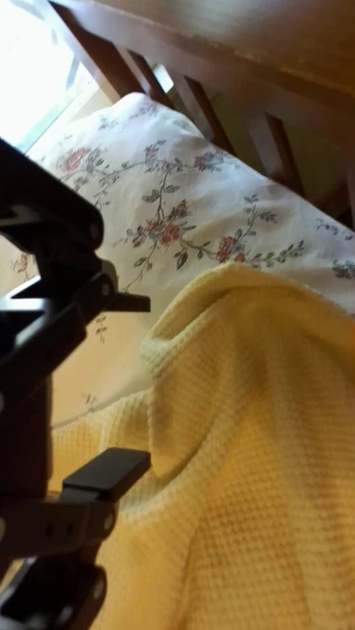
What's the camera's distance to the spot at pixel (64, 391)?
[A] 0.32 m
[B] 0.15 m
A
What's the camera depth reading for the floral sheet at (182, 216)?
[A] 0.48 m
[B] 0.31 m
B
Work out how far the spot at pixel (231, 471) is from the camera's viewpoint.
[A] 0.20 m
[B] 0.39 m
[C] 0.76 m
A
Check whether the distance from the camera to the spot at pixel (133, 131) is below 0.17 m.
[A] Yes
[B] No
B
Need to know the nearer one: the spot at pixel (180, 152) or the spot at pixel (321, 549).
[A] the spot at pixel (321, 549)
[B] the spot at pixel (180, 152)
A
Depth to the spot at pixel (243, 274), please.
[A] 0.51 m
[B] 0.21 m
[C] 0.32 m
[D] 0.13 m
B
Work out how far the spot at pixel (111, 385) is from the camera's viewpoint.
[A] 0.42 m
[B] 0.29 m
B
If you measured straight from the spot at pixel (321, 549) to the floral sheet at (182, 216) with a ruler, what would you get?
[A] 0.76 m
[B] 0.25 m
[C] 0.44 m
B
